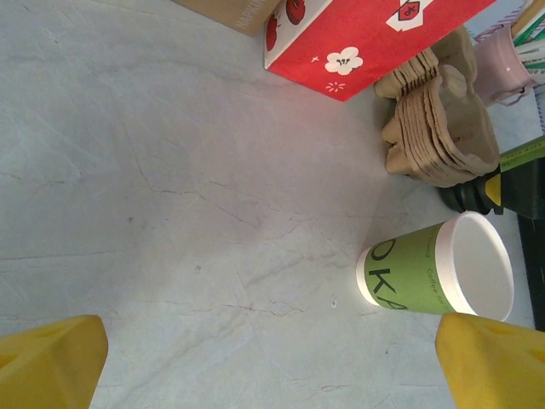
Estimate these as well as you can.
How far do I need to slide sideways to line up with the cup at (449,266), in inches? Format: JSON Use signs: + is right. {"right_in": 5.2}
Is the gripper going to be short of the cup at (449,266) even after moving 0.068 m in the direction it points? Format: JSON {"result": true}
